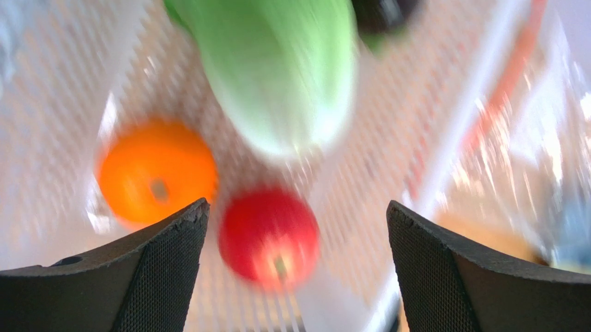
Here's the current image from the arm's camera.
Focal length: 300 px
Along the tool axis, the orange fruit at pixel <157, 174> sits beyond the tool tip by 4.2 cm.
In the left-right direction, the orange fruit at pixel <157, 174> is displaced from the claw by 9.4 cm left.
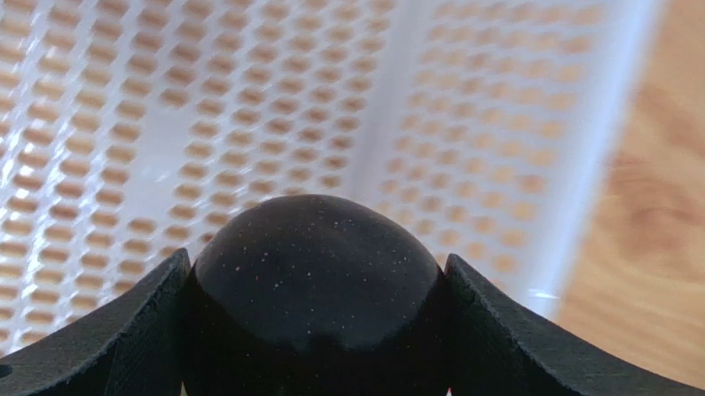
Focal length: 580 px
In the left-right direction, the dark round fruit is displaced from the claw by 0.1 cm left.
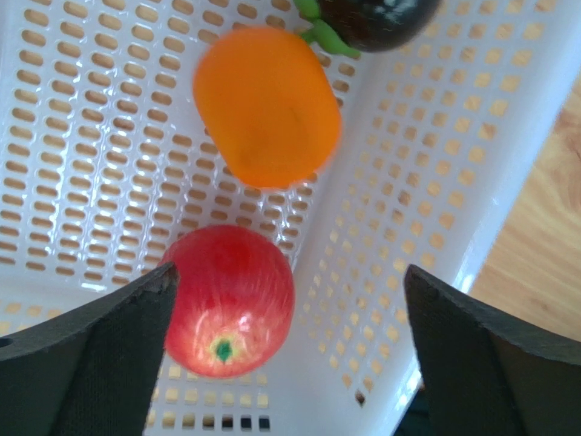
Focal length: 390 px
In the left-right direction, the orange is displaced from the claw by 1.1 cm left.
